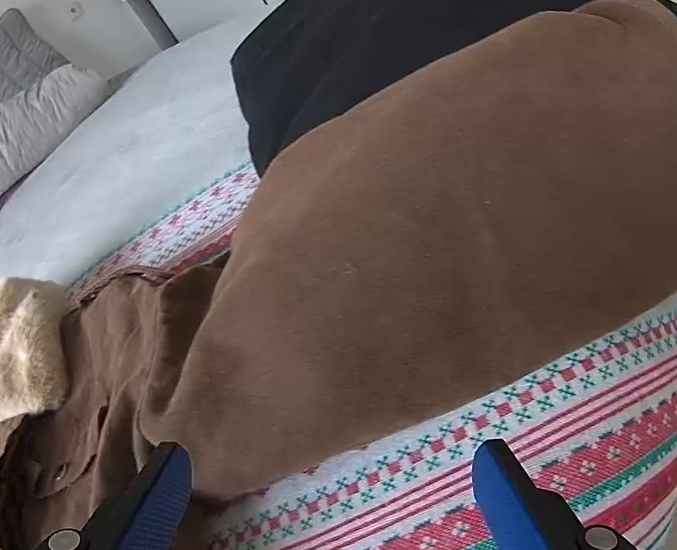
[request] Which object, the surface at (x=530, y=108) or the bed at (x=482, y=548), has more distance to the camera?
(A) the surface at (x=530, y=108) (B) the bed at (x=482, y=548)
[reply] A
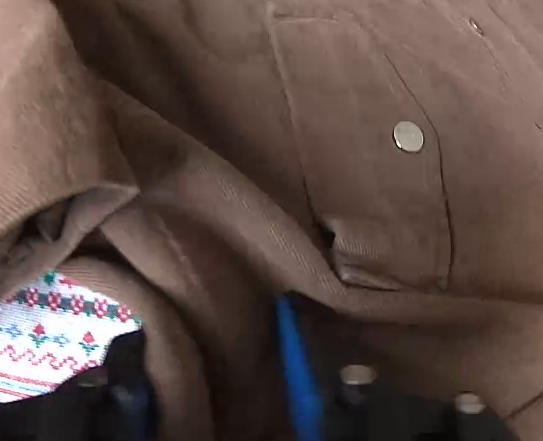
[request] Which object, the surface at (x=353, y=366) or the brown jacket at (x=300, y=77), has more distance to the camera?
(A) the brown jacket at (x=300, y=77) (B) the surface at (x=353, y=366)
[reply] A
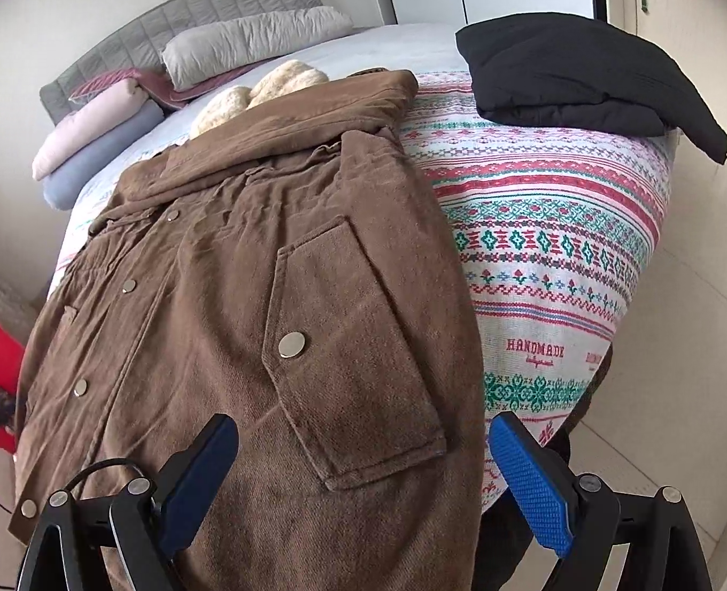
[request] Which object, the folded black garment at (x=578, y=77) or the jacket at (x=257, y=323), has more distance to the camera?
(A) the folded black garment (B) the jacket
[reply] A
